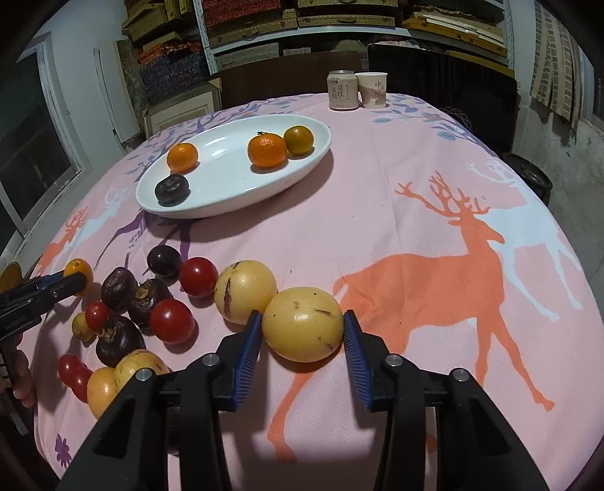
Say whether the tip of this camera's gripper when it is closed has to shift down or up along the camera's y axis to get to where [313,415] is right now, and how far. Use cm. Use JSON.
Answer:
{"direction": "down", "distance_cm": 4.5}

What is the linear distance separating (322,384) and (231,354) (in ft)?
0.183

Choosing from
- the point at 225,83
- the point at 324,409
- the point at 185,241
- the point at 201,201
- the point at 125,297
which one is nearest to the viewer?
the point at 324,409

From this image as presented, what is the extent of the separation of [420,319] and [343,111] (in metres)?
0.457

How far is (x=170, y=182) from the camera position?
0.751ft

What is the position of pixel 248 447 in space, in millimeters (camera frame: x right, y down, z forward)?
(-29, 100, 90)

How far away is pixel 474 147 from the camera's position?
256 millimetres

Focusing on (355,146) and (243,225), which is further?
(355,146)

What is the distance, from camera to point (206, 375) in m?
0.068

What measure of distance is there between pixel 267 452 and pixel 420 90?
60.10 inches

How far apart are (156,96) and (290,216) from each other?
72.11 inches

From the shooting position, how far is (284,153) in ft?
0.800

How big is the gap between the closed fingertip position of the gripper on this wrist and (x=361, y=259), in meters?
0.061

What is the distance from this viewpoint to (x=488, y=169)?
0.717ft

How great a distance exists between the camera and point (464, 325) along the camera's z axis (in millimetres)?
117

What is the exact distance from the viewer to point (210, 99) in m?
1.092

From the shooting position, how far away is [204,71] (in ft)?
3.423

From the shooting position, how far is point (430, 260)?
0.152m

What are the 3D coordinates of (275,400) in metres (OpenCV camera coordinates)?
(-0.015, 0.077, 0.108)

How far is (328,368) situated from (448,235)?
141 mm

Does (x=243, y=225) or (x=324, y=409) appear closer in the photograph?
(x=324, y=409)

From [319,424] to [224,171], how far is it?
28.5 cm

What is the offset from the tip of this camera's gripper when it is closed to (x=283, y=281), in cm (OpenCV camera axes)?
(-1.5, -2.0, 3.0)

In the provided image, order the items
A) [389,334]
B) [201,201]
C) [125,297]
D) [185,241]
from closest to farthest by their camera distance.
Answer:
[389,334]
[125,297]
[185,241]
[201,201]

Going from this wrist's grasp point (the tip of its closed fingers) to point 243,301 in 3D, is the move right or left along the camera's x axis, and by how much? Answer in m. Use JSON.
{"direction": "left", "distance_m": 0.034}

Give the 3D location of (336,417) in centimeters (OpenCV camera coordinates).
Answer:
(1.7, 8.2, 9.7)

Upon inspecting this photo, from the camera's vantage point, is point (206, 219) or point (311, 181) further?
point (311, 181)
